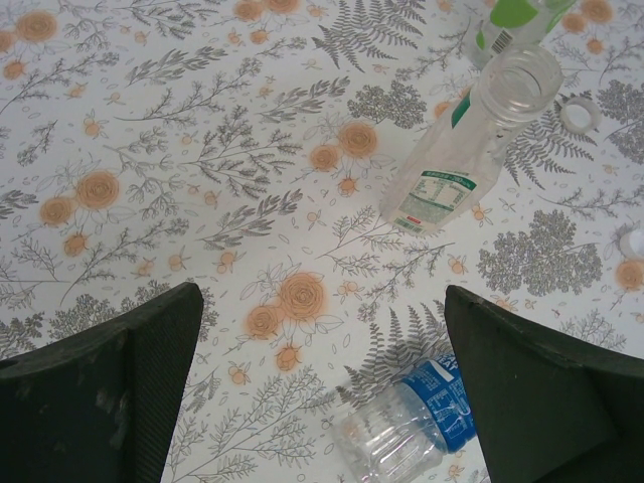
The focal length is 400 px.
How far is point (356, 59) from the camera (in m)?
0.436
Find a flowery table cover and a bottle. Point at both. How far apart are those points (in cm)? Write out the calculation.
Flowery table cover: at (213, 143), depth ≈ 39.8 cm
Bottle: at (453, 166), depth ≈ 26.6 cm
Gap across the image ≈ 20.3 cm
Depth gap = 39.8 − 26.6 = 13.2 cm
Distance = √(gap across the image² + depth gap²) = √(20.3² + 13.2²) = 24.2 cm
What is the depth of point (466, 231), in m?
0.395
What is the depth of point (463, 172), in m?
0.269
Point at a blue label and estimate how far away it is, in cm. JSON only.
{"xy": [437, 382], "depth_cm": 30.1}
